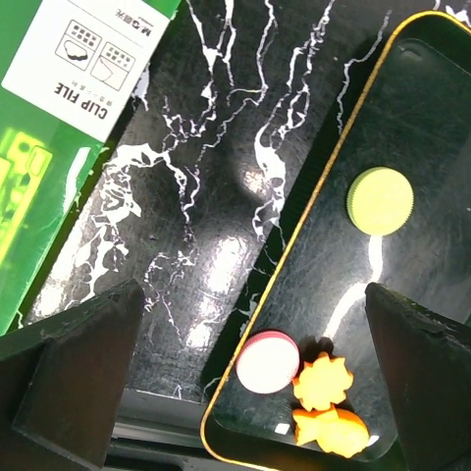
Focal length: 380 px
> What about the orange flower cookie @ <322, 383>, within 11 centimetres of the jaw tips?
no
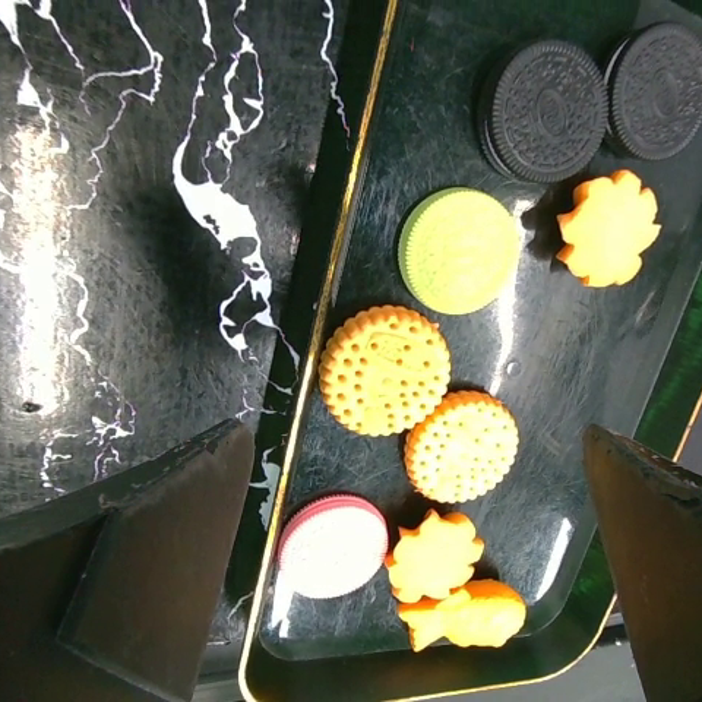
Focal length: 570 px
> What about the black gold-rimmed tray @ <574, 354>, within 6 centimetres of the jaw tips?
no
